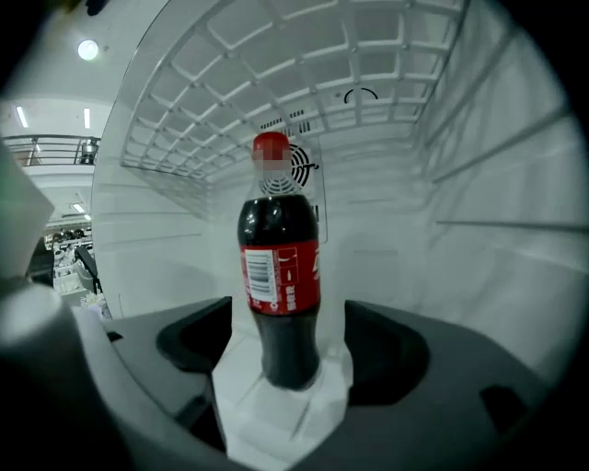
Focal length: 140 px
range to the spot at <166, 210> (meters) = 0.19
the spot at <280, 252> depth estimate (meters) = 0.08
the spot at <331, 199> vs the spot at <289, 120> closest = spot at <289, 120>
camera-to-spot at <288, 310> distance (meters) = 0.08
